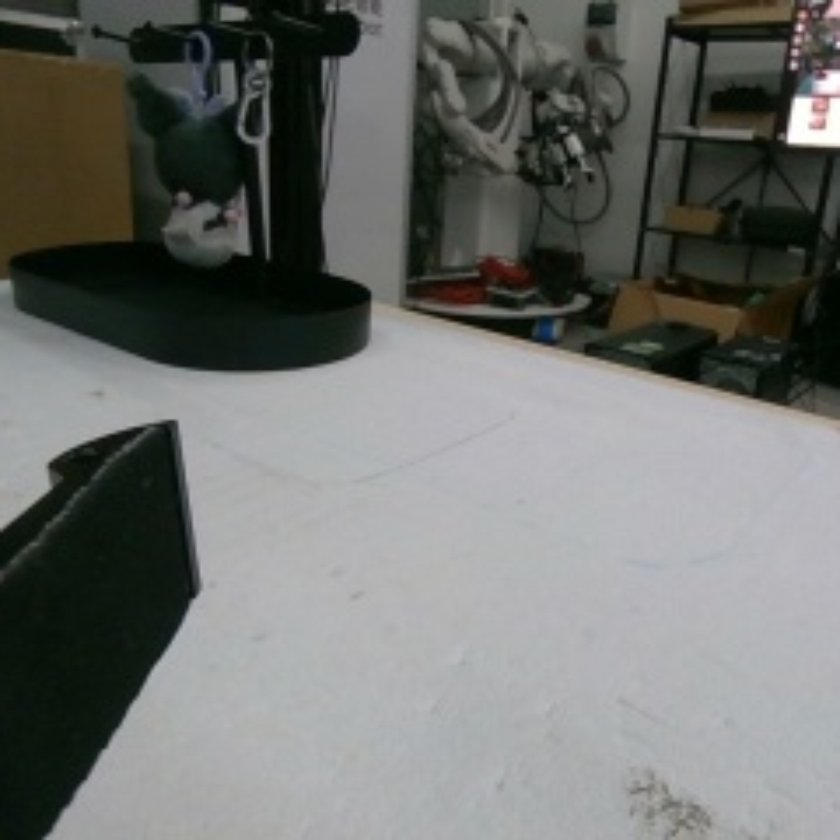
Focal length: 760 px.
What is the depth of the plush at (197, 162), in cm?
52.0
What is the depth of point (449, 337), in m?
0.533
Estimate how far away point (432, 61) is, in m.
2.621
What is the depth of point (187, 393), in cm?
39.0
